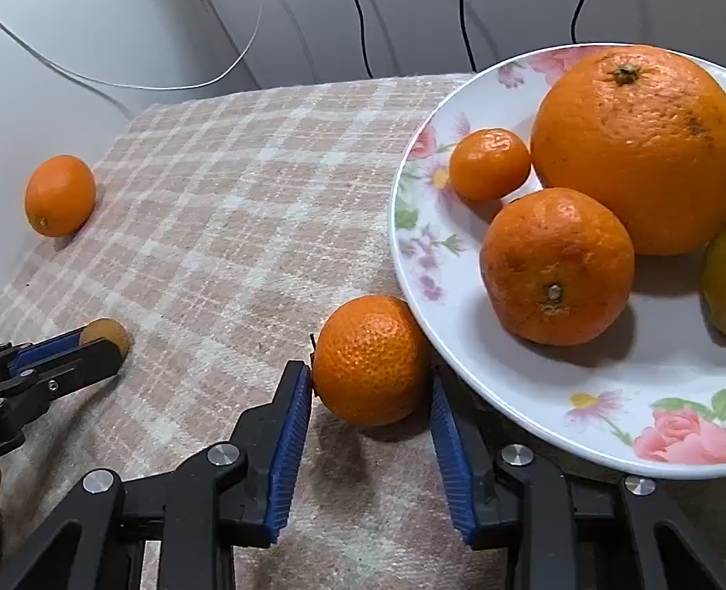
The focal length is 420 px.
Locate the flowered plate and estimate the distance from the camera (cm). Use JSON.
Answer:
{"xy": [703, 453], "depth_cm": 6.3}

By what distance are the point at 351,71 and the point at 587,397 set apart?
0.473 m

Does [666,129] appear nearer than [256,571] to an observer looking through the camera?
Yes

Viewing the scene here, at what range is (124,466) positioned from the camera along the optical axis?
145 mm

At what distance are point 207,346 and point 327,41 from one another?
40.8 cm

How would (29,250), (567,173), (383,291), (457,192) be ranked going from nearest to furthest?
(567,173), (457,192), (383,291), (29,250)

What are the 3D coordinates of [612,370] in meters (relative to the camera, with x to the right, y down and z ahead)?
(0.067, 0.021, 0.098)

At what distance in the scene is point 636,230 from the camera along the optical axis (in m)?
0.093

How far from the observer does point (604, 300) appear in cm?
8.2

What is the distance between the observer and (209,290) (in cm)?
18.8

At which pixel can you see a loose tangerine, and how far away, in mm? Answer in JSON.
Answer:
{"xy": [372, 360], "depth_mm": 104}

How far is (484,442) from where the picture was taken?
85mm

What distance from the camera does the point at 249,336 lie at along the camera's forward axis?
0.542ft

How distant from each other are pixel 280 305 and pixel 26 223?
33.6cm

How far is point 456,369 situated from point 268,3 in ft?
1.610

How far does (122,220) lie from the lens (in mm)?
262

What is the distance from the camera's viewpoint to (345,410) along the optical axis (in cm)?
10.9

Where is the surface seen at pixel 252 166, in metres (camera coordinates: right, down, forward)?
(-0.064, -0.074, 0.230)

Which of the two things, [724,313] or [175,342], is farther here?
[175,342]
